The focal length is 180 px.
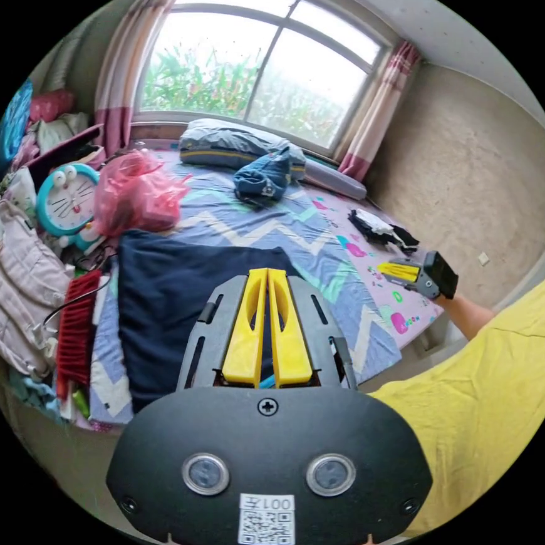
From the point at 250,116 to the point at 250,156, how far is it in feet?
3.544

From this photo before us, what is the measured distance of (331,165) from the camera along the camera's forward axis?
2358mm

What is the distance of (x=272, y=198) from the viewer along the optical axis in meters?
1.266

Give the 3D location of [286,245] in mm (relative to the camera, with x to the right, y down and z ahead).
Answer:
(77, -146, 970)

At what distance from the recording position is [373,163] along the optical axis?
2.401 m

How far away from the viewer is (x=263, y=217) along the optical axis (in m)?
1.075

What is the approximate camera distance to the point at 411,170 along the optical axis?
183.5cm

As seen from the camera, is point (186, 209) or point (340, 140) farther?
point (340, 140)

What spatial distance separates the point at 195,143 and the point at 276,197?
0.893 meters

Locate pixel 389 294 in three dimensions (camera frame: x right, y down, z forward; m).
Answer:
(0.860, 0.160, 1.123)

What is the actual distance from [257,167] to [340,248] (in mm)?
866

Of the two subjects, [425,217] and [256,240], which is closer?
[256,240]

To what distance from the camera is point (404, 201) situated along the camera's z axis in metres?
2.066

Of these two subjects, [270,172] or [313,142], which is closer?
[270,172]

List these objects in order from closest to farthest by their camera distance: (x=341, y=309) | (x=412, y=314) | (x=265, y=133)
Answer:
1. (x=341, y=309)
2. (x=412, y=314)
3. (x=265, y=133)

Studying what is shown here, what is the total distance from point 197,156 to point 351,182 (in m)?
1.931

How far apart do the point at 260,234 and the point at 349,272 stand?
578 millimetres

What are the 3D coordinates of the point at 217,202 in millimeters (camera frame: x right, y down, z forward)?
(-351, -438, 1037)

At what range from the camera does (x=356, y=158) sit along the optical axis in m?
2.076

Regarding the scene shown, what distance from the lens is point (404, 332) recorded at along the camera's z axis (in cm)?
92.4

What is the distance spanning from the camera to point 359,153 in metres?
2.006

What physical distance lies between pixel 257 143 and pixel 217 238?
114.7 centimetres

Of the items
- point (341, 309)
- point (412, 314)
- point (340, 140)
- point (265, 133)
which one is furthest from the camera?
point (340, 140)
